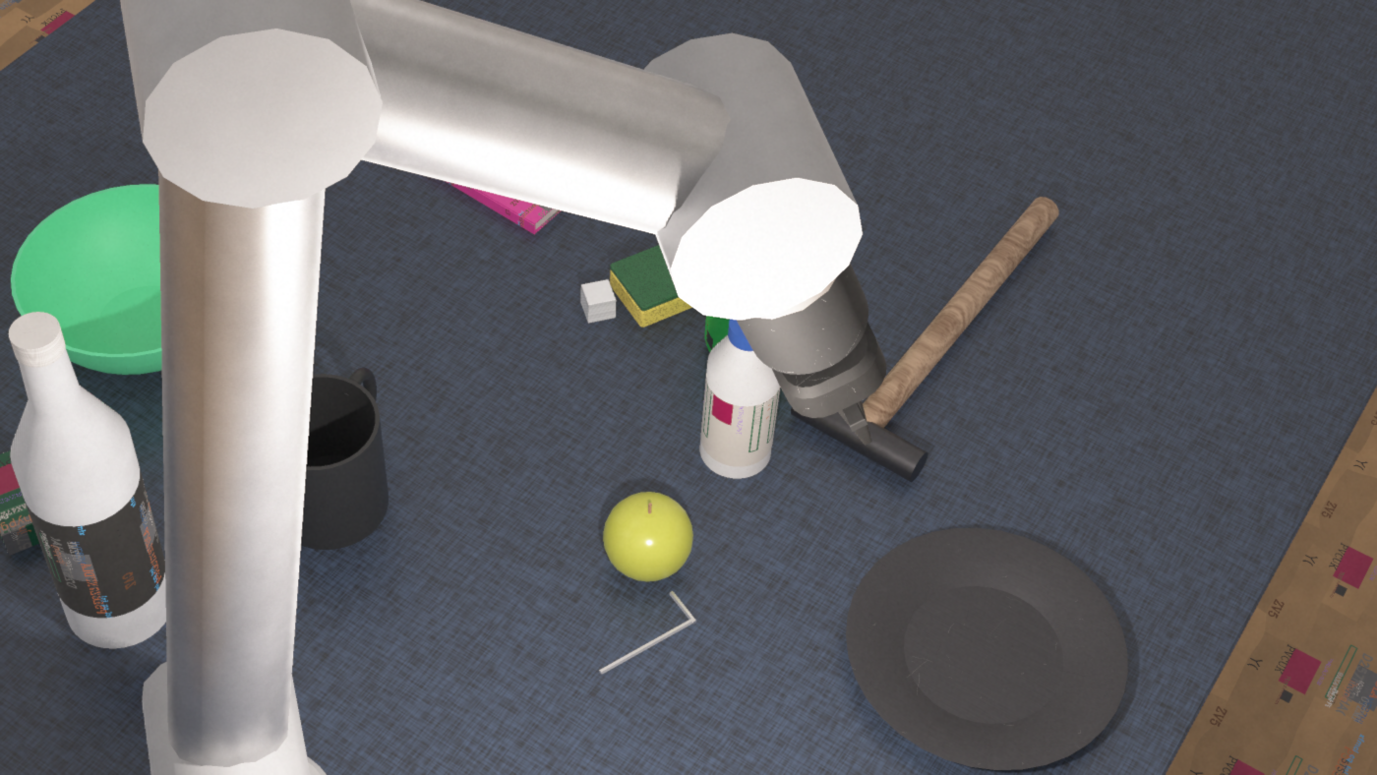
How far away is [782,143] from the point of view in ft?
2.921

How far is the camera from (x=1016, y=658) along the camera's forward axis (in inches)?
56.06

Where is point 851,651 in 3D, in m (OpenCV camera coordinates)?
(0.116, 0.189, 1.405)

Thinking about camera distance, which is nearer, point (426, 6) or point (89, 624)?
point (426, 6)

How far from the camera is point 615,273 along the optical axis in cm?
161.6

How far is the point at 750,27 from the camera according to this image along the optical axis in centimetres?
185.8

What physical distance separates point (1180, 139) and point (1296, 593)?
3.093ft

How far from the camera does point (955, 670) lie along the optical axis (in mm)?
1415

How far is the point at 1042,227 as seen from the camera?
5.514ft

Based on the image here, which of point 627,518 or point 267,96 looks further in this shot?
point 627,518

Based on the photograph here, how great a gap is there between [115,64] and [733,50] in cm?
101.8

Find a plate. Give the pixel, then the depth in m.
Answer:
(987, 648), 1.428 m

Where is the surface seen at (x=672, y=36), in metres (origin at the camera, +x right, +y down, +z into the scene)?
(-0.015, -0.329, 1.843)

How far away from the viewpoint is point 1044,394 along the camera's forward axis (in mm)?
1588

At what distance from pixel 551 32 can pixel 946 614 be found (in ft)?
2.329

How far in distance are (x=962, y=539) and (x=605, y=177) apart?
688mm

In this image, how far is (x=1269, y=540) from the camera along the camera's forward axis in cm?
150.8

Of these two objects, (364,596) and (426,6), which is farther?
(364,596)

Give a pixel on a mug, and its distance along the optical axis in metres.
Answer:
(352, 482), 1.408 metres
